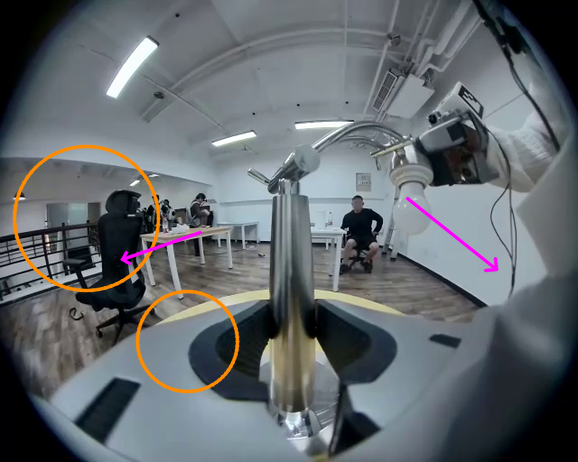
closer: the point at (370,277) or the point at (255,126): The point at (370,277)
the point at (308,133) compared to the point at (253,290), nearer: The point at (253,290)
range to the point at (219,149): 376 centimeters
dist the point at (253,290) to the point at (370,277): 172 centimeters
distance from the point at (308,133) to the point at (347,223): 272 centimeters
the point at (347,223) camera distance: 225 centimeters
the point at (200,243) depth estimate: 232 centimeters
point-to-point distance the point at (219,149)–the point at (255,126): 163 centimeters
